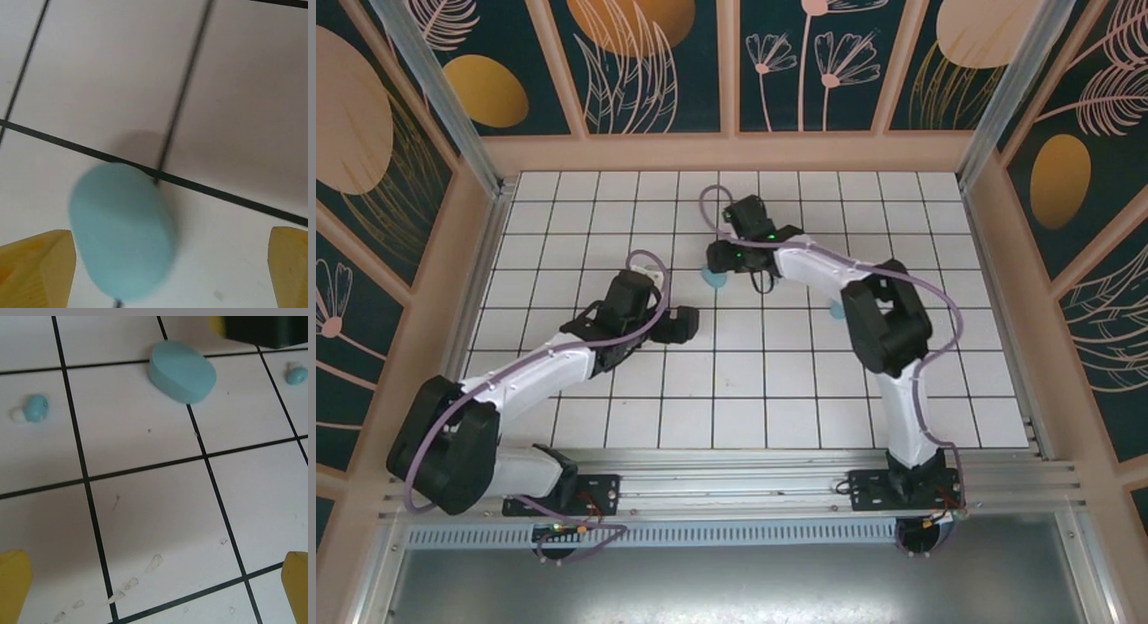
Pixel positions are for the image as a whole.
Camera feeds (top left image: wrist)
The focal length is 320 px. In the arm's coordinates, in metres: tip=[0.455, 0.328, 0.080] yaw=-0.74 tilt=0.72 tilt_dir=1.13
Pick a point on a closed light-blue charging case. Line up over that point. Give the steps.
Closed light-blue charging case: at (122, 230)
Going straight down, the gripper lands at: (202, 227)
Gap right in the picture ≈ -0.030 m
Gap up in the picture ≈ 0.001 m
Picture right, in the arm's axes = (cos(yaw), sin(yaw)) = (cos(-0.74), sin(-0.74)) = (0.738, -0.674)
Picture up, in the arm's axes = (-sin(yaw), cos(yaw)) = (0.674, 0.738)
Move = gap right × picture right + gap up × picture up = -0.030 × (0.738, -0.674) + 0.001 × (0.674, 0.738) = (-0.021, 0.021) m
Goal = tip + move = (0.455, 0.328) + (-0.021, 0.021) = (0.434, 0.349) m
Length of the move = √((-0.021)² + 0.021²) = 0.030 m
Lined up to begin with (within 0.02 m)? 0.030 ≥ 0.02, so no
